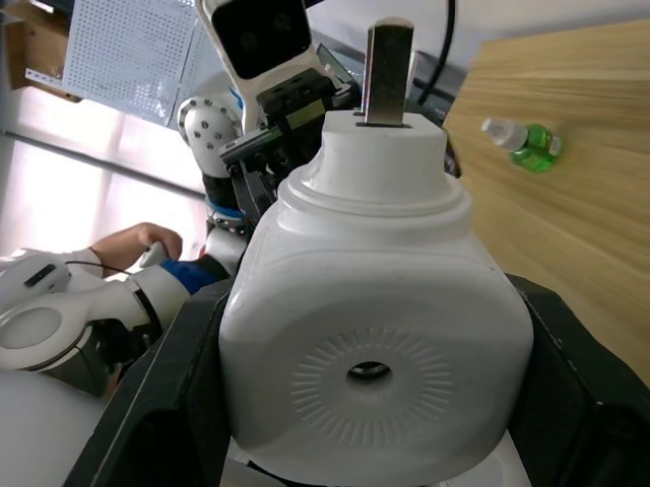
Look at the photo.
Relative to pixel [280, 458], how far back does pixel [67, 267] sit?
29 cm
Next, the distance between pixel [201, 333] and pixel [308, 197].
3 cm
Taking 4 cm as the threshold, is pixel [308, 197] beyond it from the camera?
yes
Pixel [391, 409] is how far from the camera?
8 cm
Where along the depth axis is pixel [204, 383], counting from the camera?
6 cm
